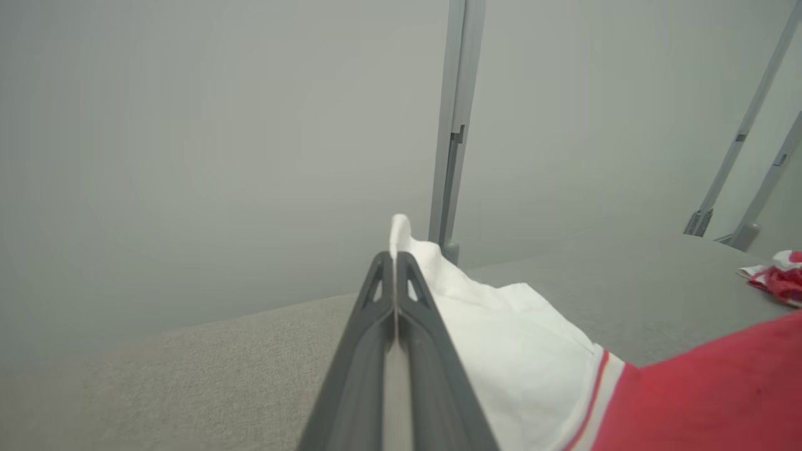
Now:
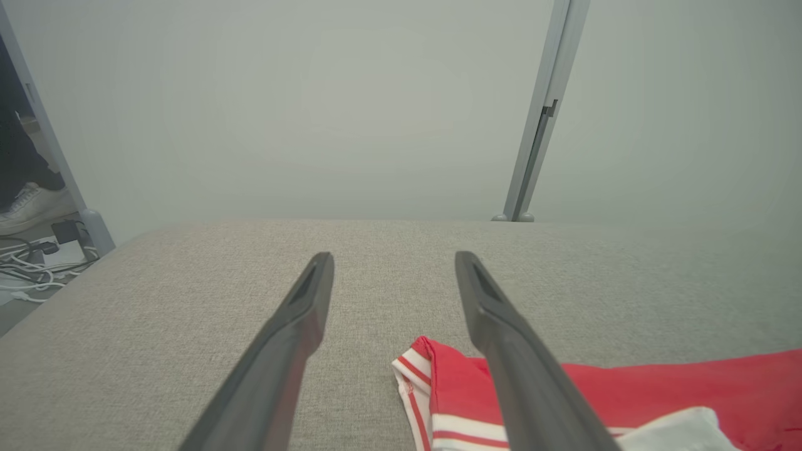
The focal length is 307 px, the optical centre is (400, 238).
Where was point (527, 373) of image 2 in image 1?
on the gripper
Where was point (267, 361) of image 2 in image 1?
on the gripper
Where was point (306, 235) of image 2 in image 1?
[162, 380]
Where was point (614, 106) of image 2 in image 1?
[519, 125]
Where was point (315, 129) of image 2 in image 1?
[179, 187]
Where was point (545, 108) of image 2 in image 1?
[453, 134]
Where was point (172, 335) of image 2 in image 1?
out of view
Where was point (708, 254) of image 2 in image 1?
[648, 283]
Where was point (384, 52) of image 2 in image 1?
[257, 84]
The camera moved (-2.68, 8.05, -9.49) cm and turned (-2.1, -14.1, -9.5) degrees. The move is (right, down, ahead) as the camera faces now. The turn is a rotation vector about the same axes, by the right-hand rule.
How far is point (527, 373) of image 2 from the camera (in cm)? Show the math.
In image 1: it moves with the camera, so can't triangulate
Depth ≈ 6.3 cm
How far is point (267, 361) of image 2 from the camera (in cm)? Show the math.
In image 1: it moves with the camera, so can't triangulate
Depth ≈ 6.5 cm
